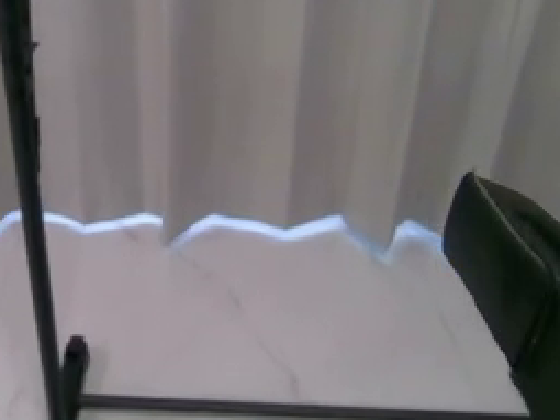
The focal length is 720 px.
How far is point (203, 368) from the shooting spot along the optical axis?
3.813ft

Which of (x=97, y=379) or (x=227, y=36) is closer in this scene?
(x=97, y=379)

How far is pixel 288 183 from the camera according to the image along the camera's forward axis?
1.462 meters

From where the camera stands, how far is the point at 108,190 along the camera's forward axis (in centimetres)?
144.3

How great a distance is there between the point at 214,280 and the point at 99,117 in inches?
15.13

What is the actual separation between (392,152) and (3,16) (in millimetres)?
907

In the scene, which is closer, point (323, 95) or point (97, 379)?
point (97, 379)

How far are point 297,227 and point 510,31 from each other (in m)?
0.525

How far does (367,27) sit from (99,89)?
49.9 centimetres

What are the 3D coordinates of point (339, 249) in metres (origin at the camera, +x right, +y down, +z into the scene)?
(0.112, 0.080, 1.496)

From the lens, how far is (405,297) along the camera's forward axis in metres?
1.388

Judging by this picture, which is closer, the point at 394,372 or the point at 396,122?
the point at 394,372

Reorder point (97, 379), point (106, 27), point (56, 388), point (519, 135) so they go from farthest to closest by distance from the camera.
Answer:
point (519, 135) → point (106, 27) → point (97, 379) → point (56, 388)

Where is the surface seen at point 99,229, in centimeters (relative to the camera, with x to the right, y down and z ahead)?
(-37.4, 4.2, 145.8)

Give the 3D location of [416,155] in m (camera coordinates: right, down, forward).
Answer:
(0.249, -0.104, 1.449)

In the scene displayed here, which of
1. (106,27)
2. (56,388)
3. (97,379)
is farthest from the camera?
(106,27)

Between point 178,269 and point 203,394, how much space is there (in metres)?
0.321

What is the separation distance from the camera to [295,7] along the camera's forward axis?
128.7 cm

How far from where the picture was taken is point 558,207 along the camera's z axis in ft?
5.064

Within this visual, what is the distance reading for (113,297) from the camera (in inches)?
50.49

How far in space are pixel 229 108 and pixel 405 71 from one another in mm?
321

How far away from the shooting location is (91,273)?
133.6 centimetres

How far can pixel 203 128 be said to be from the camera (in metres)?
1.396
